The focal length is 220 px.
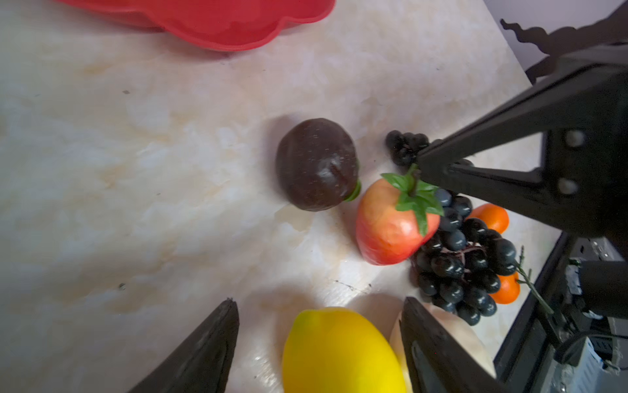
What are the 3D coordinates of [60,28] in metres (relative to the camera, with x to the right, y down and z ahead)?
(-0.171, -0.099, 0.146)

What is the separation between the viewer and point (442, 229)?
18.2cm

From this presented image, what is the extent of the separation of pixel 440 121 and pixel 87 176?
1.152ft

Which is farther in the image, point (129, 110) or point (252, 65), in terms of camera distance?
point (252, 65)

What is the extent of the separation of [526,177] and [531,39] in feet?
1.848

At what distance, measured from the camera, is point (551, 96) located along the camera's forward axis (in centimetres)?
9.5

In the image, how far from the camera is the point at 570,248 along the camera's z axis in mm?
321

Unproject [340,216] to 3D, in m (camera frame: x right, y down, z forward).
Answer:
(0.021, 0.023, 0.196)

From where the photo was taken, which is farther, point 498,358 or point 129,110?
point 498,358

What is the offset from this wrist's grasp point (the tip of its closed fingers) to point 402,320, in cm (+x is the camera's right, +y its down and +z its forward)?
(3.7, 0.3, 0.0)

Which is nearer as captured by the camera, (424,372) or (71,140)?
(424,372)

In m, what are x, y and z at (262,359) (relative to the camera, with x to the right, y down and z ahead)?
(-0.036, 0.106, 0.146)

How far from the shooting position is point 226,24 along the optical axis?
195 millimetres

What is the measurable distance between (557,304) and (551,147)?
295 mm

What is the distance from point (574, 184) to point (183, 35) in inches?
8.26

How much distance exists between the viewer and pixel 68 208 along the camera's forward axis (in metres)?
0.126

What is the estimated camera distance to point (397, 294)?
0.200 m

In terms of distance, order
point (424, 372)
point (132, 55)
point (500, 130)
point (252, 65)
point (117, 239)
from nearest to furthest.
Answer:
point (424, 372)
point (500, 130)
point (117, 239)
point (132, 55)
point (252, 65)

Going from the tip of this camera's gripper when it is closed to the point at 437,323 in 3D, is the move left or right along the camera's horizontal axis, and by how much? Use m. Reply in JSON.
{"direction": "right", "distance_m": 0.043}

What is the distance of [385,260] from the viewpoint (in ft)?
0.504

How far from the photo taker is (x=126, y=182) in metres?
0.140

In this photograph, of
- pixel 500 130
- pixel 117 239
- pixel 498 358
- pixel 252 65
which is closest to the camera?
pixel 500 130

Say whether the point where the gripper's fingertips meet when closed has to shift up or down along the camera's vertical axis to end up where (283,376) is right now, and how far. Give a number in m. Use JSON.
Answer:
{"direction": "down", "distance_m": 0.052}

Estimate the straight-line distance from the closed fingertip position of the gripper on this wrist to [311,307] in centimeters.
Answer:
7.9

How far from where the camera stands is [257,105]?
0.190m

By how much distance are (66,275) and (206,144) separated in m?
0.103

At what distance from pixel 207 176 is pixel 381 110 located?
0.193m
